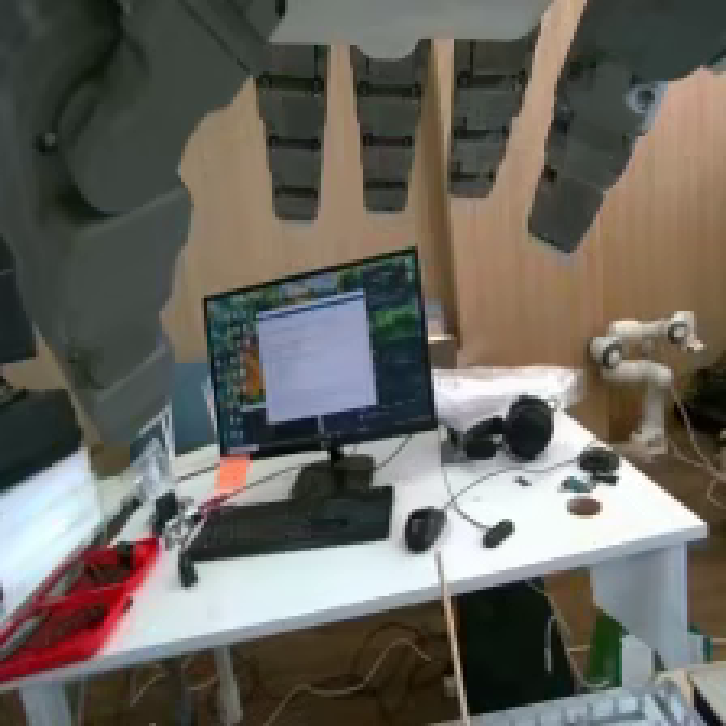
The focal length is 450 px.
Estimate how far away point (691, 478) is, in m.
2.304
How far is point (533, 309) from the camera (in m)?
2.556
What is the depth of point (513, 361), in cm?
257.5
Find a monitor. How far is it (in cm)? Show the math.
Pixel: (322, 361)
Edge pixels: (215, 379), (427, 354)
Size in the image = sqrt((427 - 215)**2 + (379 - 354)**2) = 213 px
Physical size ~ 53.3 cm
Distance = focal length * physical size / size in the image = 450 * 53.3 / 213 = 112.6 cm
